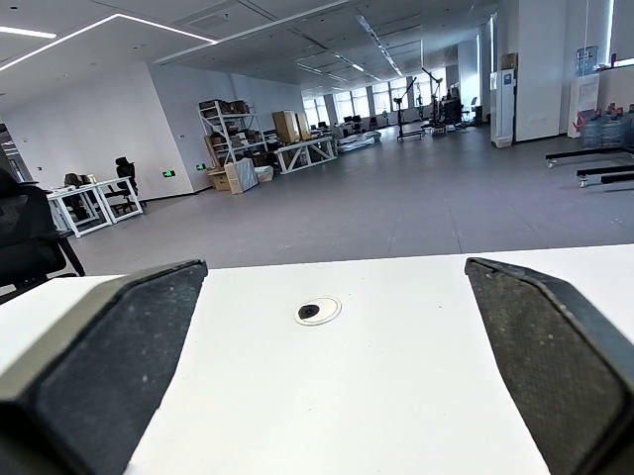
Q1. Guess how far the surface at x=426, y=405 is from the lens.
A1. Its depth is about 9.0 inches.

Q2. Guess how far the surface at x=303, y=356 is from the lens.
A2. Its depth is about 11.9 inches.

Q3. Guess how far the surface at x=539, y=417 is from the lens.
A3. Its depth is about 2.5 inches.

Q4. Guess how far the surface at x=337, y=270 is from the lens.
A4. Its depth is about 18.0 inches.

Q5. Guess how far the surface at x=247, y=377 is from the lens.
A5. Its depth is about 11.5 inches.

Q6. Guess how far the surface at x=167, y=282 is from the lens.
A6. Its depth is about 3.1 inches.

